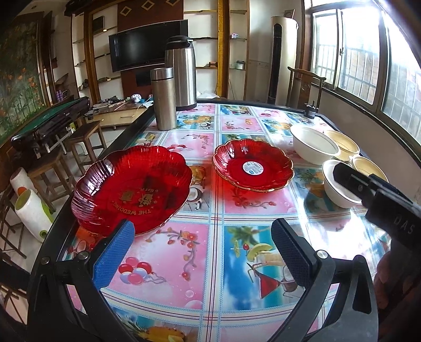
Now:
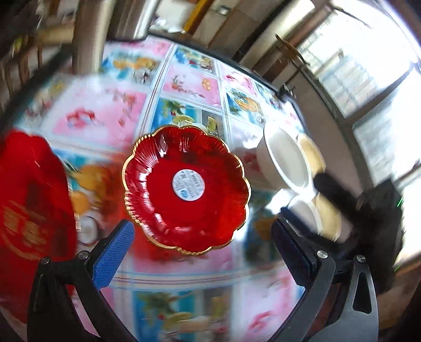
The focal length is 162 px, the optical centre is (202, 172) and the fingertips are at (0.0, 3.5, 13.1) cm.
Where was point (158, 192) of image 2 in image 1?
[235, 172]
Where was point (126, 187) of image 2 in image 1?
[215, 164]
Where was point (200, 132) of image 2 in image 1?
[252, 140]
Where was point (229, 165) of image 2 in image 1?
[274, 152]
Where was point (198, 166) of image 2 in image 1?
[256, 158]
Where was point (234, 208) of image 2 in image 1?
[284, 172]
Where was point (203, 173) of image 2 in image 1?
[260, 161]
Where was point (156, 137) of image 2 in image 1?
[227, 145]
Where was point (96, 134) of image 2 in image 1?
[189, 153]
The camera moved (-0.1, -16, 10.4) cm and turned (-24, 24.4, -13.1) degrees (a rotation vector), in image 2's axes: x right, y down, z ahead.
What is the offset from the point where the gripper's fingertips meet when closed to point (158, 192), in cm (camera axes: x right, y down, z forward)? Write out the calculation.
Same point in image 1: (235, 172)
Lens distortion: small
Corrected for the turn = (235, 172) rotated by (24, -24.4, 13.1) degrees = (172, 99)
Parallax in y = 99 - 192 = -93 px
Pixels from centre = 99 - 172 = -73 px
Depth = (focal length · move down - pixels from centre · move ahead) / parallax = (162 · (-16) - (-73) · 10.4) / (-93) = (-2592 - (-759.2)) / (-93) = -1832.8 / (-93) = 19.7 cm
Right of the camera = (x - centre x) · depth / focal length = (158 - 202) · 19.7 / 162 = -5.4 cm
Down from the camera = (y - centre y) · depth / focal length = (192 - 172) · 19.7 / 162 = 2.4 cm
From the fingertips = (right, down, depth) - fingertips = (-5.4, 2.4, 19.7) - (0.0, 3.5, 13.1) = (-5.4, -1.1, 6.6) cm
Between the fingers? no
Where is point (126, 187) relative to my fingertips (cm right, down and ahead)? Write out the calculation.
Same point in image 1: (215, 164)
Lens distortion: small
Corrected for the turn = (215, 164) rotated by (24, -24.4, 13.1) degrees = (151, 82)
Parallax in y = 82 - 187 = -105 px
Pixels from centre = 82 - 172 = -90 px
Depth = (focal length · move down - pixels from centre · move ahead) / parallax = (162 · (-16) - (-90) · 10.4) / (-105) = (-2592 - (-936)) / (-105) = -1656 / (-105) = 15.8 cm
Right of the camera ≈ -8.1 cm
Down from the camera ≈ 1.7 cm
From the fingertips = (right, down, depth) - fingertips = (-8.1, 1.7, 15.8) - (0.0, 3.5, 13.1) = (-8.1, -1.8, 2.7) cm
Between the fingers? no
